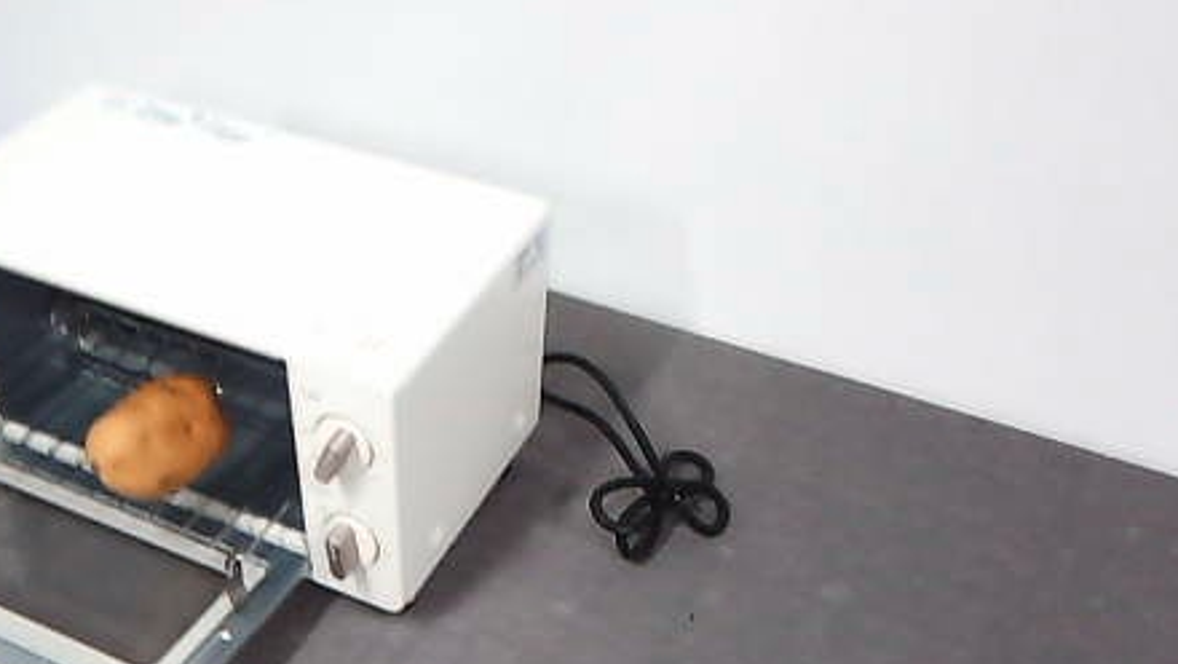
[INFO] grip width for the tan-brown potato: 8cm
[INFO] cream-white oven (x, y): (338, 274)
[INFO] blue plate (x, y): blue plate not visible
